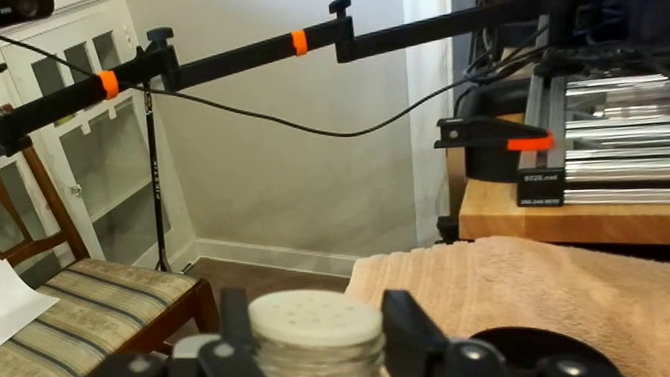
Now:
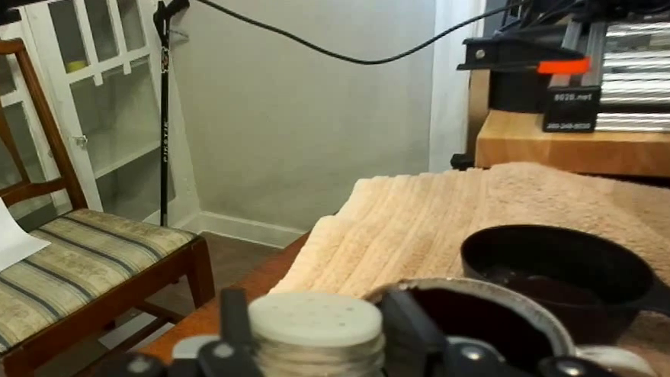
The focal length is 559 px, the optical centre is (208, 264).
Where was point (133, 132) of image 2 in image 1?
[122, 169]
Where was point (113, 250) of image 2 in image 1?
[121, 302]
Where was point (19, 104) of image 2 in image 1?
[13, 164]
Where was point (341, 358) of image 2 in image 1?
moved
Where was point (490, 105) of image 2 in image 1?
[468, 175]
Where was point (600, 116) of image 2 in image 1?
[566, 192]
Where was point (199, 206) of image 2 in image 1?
[194, 234]
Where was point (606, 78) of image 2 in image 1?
[569, 156]
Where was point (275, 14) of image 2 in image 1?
hidden
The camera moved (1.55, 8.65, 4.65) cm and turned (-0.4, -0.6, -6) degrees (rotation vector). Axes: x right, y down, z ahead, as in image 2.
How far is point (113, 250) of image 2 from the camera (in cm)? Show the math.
Match in image 1: (121, 302)
Lens distortion: small
With the camera's turn undone = (121, 302) rotated by (0.4, 0.6, 6) degrees = (124, 289)
Parallax in y = 289 - 250 = 39 px
Pixels from centre = 289 - 264 = 25 px
Depth = (focal length · move down - pixels from centre · move ahead) / parallax = (559 · 8.65 - 25 · 4.65) / 39 = (4835.35 - 116.25) / 39 = 4719.1 / 39 = 121.0 cm
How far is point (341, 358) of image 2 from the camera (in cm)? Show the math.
Match in image 1: it moved, so can't triangulate
Depth ≈ 14.7 cm
